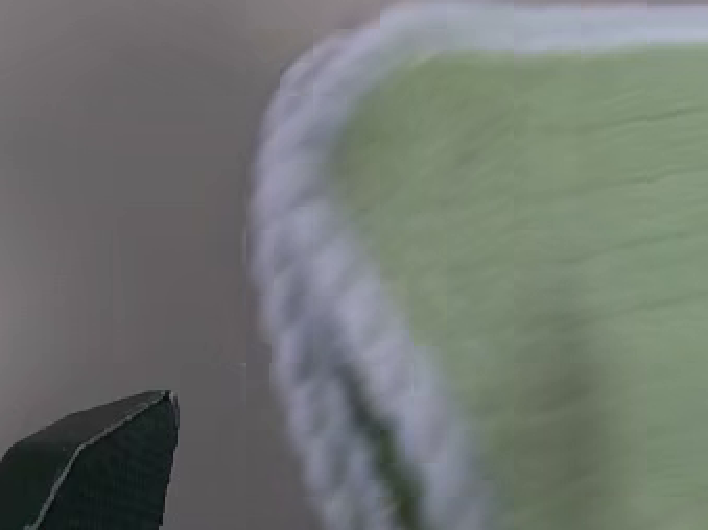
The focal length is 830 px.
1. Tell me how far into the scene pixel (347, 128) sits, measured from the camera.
14.3 centimeters
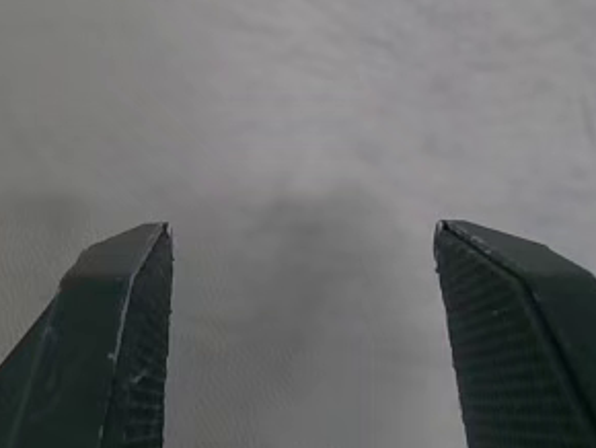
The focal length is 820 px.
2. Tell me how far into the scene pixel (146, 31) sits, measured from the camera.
13.1 centimeters
